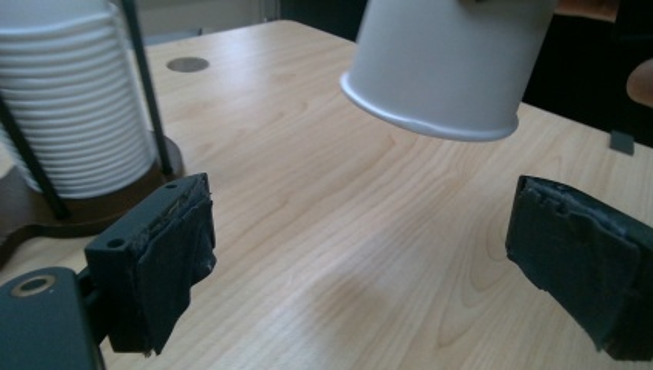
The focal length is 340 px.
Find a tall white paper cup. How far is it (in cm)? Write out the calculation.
Location: (436, 77)
Edges: (350, 70), (530, 70)
Size in pixels = 530 - 350 = 180 px
Actual size ≈ 6.6 cm
Distance from the camera = focal length · actual size / size in pixels = 340 · 6.6 / 180 = 12.5 cm
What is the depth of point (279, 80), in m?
0.394
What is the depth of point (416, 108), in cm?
12.2
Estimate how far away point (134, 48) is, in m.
0.179
